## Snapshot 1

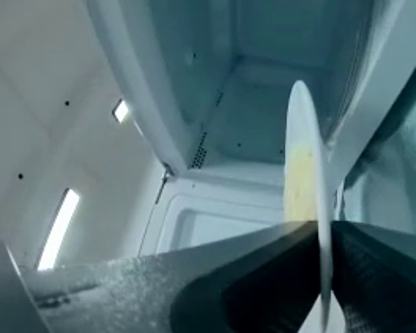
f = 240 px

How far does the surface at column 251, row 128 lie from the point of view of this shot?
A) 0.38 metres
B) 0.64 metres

A

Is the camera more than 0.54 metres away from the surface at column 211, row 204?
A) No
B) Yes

A

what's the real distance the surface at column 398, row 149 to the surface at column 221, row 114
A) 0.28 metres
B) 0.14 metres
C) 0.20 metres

A

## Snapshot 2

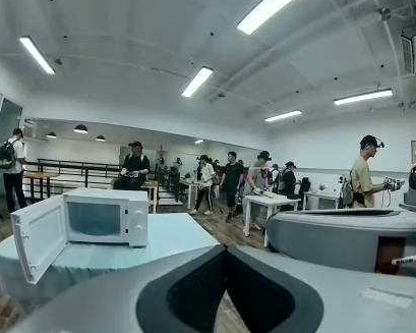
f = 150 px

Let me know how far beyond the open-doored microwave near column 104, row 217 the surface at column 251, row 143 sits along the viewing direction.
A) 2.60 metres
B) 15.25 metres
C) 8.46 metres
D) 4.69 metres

D

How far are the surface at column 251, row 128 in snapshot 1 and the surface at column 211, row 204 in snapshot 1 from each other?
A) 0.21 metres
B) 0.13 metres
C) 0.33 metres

B

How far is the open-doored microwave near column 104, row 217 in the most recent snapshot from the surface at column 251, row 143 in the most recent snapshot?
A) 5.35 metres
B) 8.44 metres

A

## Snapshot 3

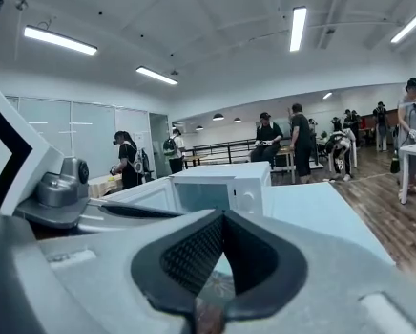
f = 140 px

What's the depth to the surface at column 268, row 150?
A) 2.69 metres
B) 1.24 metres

A

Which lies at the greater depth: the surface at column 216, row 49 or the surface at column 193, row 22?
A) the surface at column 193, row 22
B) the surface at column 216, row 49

B

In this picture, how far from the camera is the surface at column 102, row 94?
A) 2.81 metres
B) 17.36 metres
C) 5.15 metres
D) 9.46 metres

A

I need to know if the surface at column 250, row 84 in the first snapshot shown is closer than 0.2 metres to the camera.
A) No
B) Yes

A

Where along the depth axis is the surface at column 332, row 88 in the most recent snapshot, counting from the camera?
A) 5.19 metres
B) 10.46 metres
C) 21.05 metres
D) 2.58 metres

D

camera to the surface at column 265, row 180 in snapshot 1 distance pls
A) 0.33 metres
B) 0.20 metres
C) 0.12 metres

A

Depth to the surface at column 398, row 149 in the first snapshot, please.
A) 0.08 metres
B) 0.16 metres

B

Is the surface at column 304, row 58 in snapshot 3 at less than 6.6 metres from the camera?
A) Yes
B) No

A

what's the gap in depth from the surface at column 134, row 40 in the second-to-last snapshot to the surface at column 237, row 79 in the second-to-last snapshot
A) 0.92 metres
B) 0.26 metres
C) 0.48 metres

A

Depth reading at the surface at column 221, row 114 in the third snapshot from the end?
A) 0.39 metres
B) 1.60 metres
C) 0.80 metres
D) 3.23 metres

A

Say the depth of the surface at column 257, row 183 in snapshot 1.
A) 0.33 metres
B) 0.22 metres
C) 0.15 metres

A

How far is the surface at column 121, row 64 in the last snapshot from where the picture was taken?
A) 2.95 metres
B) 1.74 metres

A

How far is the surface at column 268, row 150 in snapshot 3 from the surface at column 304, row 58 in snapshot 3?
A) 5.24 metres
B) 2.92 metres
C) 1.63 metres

B

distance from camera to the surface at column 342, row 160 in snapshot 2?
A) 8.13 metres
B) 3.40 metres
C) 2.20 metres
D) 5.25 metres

B

